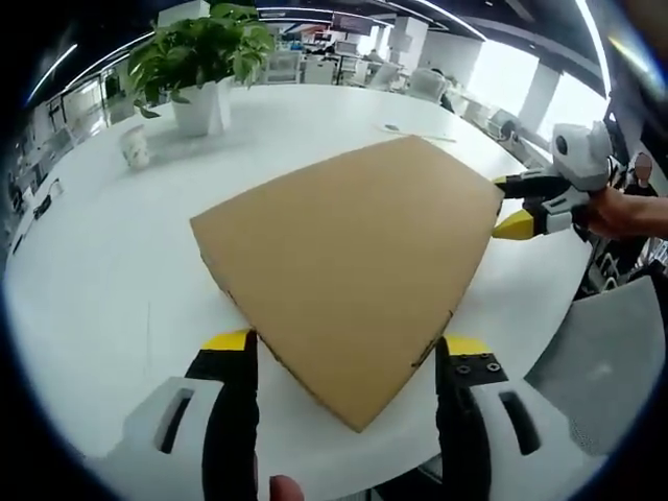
is the surface at (411, 401) nearer to camera compared to the surface at (380, 387)
no

is the surface at (249, 312) nearer to camera compared to the surface at (261, 398)
yes

is the surface at (254, 160) nearer to camera compared to the surface at (470, 73)
yes

What distance separates the surface at (455, 128) from the camera?
around 28.6 in

Estimate the true distance between the surface at (470, 73) and the surface at (261, 398).
around 249.8 in

What's the 3D distance the surface at (254, 160) to the surface at (455, 128)?
around 30.9 in

Estimate, in the real 3D scene, the distance from the surface at (411, 401) to the surface at (380, 387).
around 4.2 in

